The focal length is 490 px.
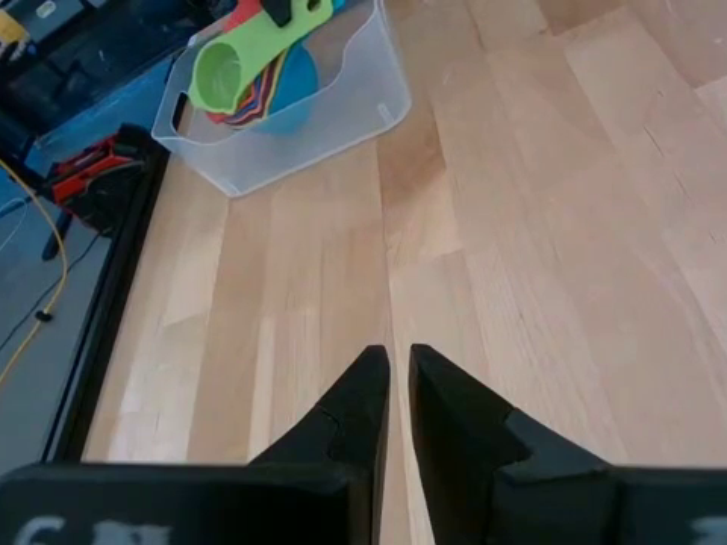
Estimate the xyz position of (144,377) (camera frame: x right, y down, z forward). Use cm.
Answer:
(-16.1, 7.7, 35.3)

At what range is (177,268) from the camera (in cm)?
40.8

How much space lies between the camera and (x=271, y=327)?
321mm

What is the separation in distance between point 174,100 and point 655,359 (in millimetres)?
416

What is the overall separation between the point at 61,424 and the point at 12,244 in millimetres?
3452

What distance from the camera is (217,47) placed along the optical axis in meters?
0.322

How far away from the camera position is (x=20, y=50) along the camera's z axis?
1.761 meters

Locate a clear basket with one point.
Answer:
[314,123]

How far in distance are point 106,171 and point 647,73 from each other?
2094mm

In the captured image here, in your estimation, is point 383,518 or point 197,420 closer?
point 383,518

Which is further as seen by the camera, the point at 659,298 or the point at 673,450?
the point at 659,298

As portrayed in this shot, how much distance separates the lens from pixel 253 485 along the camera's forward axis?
0.035m

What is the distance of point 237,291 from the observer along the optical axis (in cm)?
35.7

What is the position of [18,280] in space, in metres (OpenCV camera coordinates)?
(-1.975, 0.047, 2.731)

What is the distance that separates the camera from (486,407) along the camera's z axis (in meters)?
0.075

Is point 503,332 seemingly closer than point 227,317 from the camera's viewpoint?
Yes

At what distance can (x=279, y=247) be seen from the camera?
1.186ft

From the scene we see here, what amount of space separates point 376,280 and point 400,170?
9.1cm
